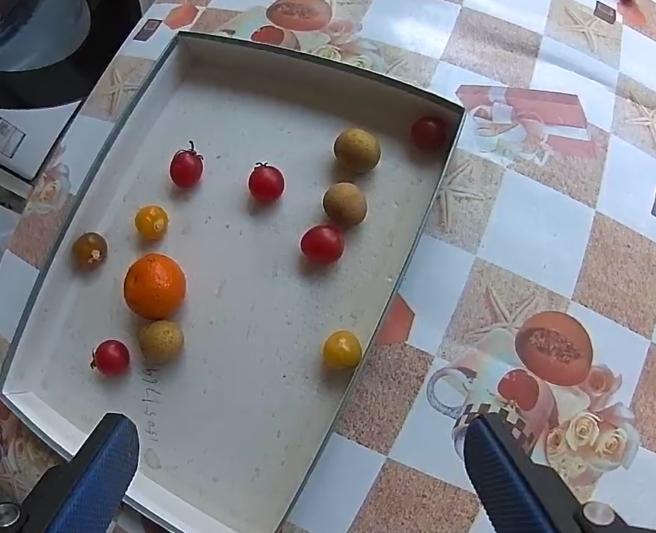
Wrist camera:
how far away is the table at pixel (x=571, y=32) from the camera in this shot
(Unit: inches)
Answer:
11.5
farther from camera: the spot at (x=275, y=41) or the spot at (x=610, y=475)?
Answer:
spot at (x=275, y=41)
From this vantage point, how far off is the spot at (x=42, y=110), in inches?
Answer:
34.3
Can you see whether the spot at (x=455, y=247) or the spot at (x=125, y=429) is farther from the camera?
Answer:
spot at (x=455, y=247)
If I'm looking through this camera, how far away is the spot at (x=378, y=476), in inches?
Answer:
9.5
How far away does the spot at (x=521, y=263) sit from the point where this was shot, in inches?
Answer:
10.2
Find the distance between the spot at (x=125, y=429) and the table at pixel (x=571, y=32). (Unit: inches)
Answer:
15.1
